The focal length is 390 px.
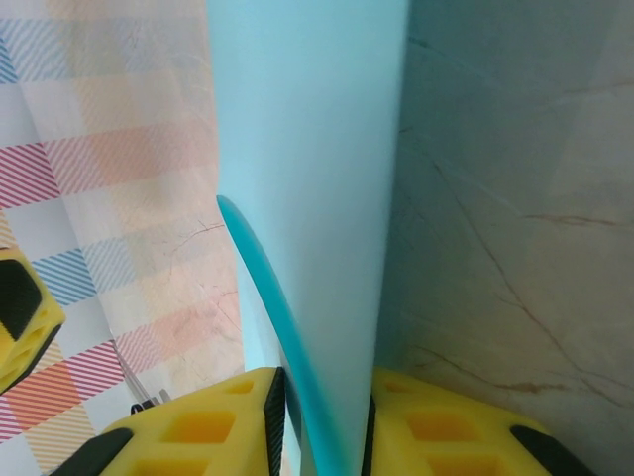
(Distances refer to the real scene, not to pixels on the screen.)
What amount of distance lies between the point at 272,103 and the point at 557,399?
0.267 feet

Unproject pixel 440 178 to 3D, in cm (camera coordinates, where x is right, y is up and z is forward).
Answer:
(2.2, 1.0, 6.7)

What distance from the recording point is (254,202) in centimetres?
11.1

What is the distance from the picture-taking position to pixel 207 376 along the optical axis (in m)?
0.24

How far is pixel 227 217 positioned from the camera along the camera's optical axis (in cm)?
12.5

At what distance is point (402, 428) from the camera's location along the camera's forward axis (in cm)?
6.2

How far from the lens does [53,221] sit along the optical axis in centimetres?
61.9

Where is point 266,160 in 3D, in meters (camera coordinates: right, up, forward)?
(-0.012, 0.020, 0.099)

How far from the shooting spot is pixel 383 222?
2.93 inches

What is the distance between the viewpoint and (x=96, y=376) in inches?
26.92

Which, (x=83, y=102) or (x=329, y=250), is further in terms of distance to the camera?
(x=83, y=102)

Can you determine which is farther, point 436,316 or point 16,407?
point 16,407

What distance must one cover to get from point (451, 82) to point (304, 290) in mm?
54

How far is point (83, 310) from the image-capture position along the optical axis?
660 mm

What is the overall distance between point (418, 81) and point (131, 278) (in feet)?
1.06

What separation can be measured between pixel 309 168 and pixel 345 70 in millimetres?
22

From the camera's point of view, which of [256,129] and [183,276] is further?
[183,276]

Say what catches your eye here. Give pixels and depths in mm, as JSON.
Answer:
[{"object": "paper", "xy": [317, 149], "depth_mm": 81}]
